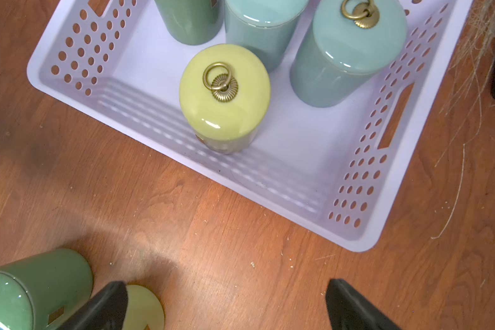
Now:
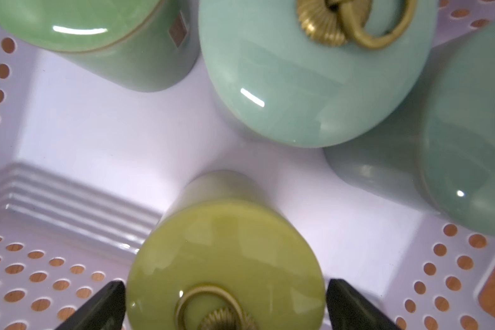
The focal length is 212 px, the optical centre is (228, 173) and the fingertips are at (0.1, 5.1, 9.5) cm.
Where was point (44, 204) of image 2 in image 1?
[120, 102]
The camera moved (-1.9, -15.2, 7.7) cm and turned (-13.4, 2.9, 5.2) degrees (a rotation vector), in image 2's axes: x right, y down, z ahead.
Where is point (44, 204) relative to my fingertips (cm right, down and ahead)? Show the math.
Same point in image 1: (120, 102)
Lens distortion: small, but non-square pixels can throw off triangulation
Depth by eye ≈ 16.1 cm
Right of the camera ≈ -13.9 cm
Down from the camera ≈ 2.2 cm
Offset = (right, down, depth) − fingertips = (-13.9, 2.2, 16.1) − (0.1, 5.1, 9.5) = (-14.0, -2.9, 6.6) cm
Between the fingers? no
